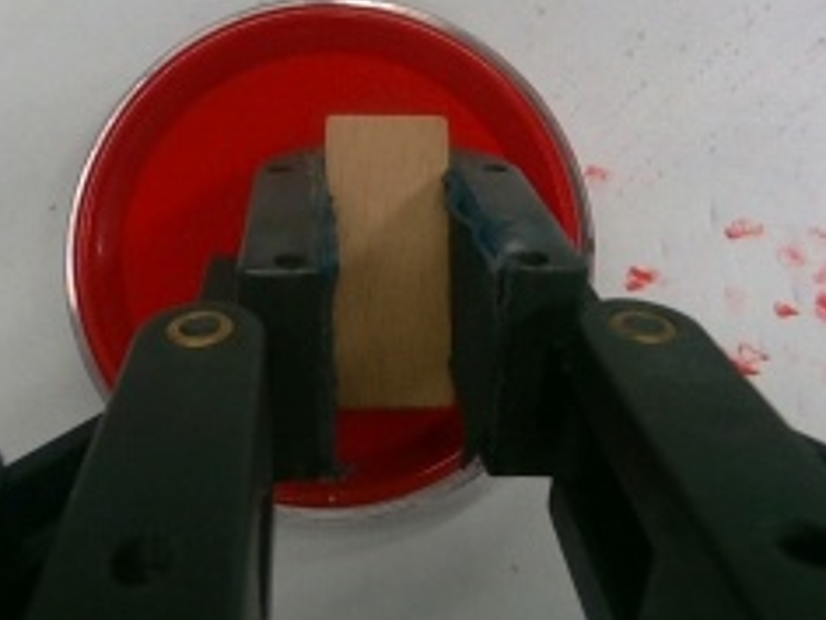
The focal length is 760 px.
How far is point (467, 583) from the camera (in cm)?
12.0
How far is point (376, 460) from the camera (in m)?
0.108
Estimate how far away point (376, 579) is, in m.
0.121
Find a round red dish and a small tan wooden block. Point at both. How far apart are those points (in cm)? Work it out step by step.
Round red dish: at (309, 61), depth: about 11.8 cm
Small tan wooden block: at (386, 152), depth: about 10.1 cm
Gap in the image plane: about 2.0 cm
Depth gap = 11.8 - 10.1 = 1.7 cm
Distance = sqrt(gap in the image plane^2 + depth gap^2) = sqrt(2.0^2 + 1.7^2) = 2.6 cm
